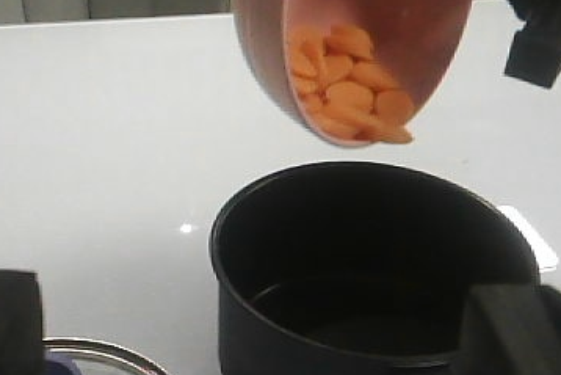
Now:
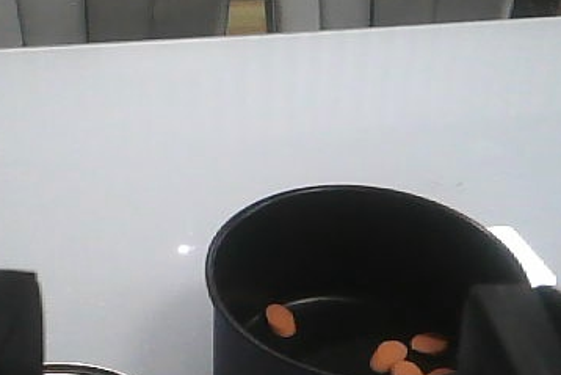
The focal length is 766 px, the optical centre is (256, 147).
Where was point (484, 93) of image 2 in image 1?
[490, 70]
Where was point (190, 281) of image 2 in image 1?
[194, 257]
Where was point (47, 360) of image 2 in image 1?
[52, 335]
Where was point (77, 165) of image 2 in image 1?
[80, 142]
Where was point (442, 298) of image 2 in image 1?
[447, 275]
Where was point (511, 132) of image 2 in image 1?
[517, 109]
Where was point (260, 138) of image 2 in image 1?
[264, 116]
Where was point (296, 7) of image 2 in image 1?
out of view
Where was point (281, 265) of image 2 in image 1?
[285, 242]
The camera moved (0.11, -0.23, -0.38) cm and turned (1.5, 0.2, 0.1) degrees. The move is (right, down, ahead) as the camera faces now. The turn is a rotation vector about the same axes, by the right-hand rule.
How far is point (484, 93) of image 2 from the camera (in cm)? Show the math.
Same point in image 1: (490, 70)
Lens distortion: small
Without the rotation = (490, 70) rotated by (-1.5, -0.2, -0.1) degrees = (486, 90)
Parallax in y = 90 − 93 = -3 px, too small to triangulate
Estimated depth ≈ 83.4 cm
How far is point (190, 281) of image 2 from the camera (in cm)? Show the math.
Same point in image 1: (194, 257)
Lens distortion: small
Without the rotation = (194, 257) rotated by (-1.5, -0.2, -0.1) degrees = (191, 278)
Parallax in y = 278 − 281 = -3 px, too small to triangulate
Estimated depth ≈ 53.3 cm
